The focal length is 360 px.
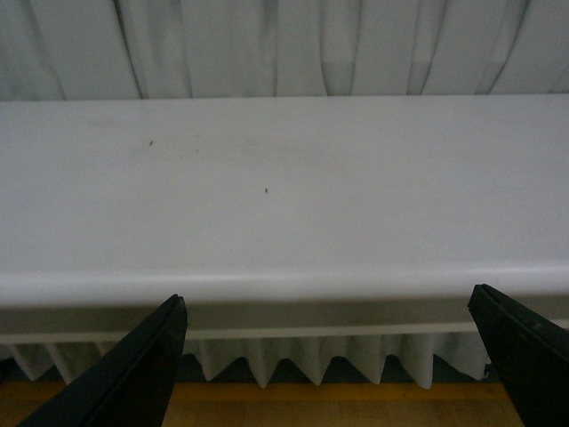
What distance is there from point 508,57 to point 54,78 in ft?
2.282

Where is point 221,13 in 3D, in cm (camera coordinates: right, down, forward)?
(-8.9, -28.7, 49.4)

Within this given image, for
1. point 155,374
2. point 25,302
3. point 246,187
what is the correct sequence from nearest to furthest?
1. point 155,374
2. point 25,302
3. point 246,187

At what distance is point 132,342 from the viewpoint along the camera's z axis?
0.080m

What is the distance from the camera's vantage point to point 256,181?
14.61 inches

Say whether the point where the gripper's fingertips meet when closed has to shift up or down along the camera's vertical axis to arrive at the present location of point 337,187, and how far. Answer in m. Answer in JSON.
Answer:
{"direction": "up", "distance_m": 0.053}

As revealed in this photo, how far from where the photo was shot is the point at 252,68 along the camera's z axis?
1.794 feet

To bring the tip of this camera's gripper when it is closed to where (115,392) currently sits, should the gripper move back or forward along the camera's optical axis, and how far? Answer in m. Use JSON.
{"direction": "back", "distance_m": 0.032}

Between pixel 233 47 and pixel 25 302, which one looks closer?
pixel 25 302

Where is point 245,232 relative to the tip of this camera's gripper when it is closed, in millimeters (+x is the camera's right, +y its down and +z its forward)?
(-41, -10, 197)

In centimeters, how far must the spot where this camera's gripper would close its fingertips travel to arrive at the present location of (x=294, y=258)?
17.2

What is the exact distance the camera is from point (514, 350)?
0.083 m

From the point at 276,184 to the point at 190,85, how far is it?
284 millimetres

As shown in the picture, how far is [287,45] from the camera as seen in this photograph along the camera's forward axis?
0.508 metres

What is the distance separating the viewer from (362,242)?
0.938 feet

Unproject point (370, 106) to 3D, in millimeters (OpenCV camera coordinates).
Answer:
(132, -173, 547)

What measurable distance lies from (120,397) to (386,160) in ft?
1.264

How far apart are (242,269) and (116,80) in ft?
1.447

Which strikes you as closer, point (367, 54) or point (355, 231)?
point (355, 231)

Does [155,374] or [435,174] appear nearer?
[155,374]

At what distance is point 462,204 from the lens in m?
0.331

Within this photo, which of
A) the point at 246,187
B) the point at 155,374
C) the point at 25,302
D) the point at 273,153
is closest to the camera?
the point at 155,374

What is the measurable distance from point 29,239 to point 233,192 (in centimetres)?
17.9

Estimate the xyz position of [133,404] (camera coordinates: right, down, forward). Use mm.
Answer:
(-32, 40, 75)

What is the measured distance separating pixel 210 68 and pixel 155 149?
0.171 metres

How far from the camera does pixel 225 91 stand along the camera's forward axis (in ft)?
1.827

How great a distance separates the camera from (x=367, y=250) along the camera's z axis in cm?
27.8
